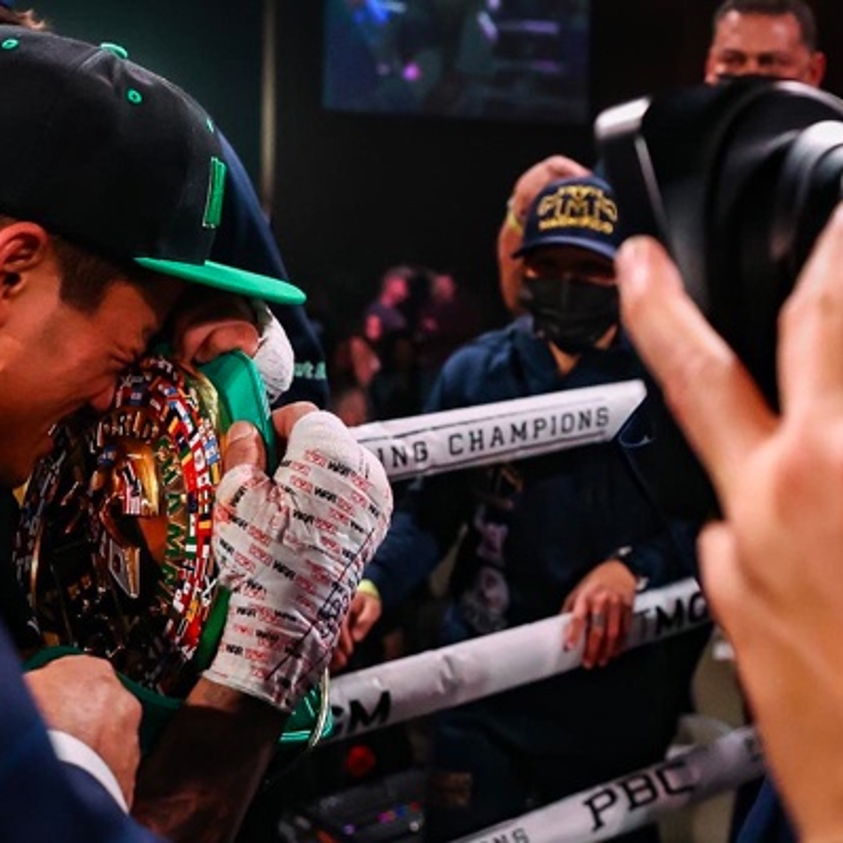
The white hand wrap at <294, 558>: how wide? Give it in metres.

0.10

distance the black and green snapback cap at <81, 153> and the white hand wrap at <294, 558>
Give it in metres.

0.28

